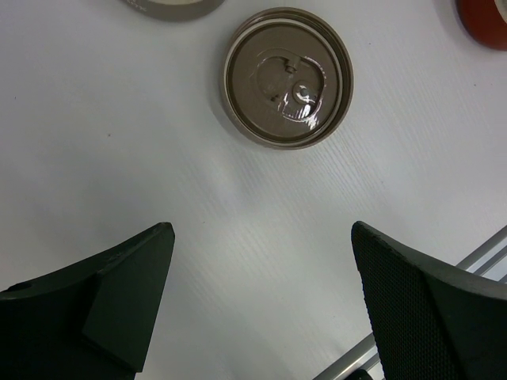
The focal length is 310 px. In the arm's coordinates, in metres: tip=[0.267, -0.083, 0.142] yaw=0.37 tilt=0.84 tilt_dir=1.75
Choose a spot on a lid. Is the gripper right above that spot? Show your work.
Lid: pixel (287, 78)
Going straight down, the gripper lands at: (232, 205)
Offset right in the image ≈ 0.049 m
Offset up in the image ≈ 0.110 m
Image right, in the arm's axes = (cos(yaw), sin(yaw)) = (cos(0.37), sin(0.37)) = (0.932, 0.362)
Image up, in the arm's axes = (-sin(yaw), cos(yaw)) = (-0.362, 0.932)
Move = offset right × image right + offset up × image up = 0.049 × (0.932, 0.362) + 0.110 × (-0.362, 0.932) = (0.006, 0.120) m
Target = tip + move = (0.267, -0.083) + (0.006, 0.120) = (0.273, 0.037) m
Distance to move = √(0.006² + 0.120²) = 0.120 m
Lined up (within 0.02 m)? 0.120 ≥ 0.02, so no
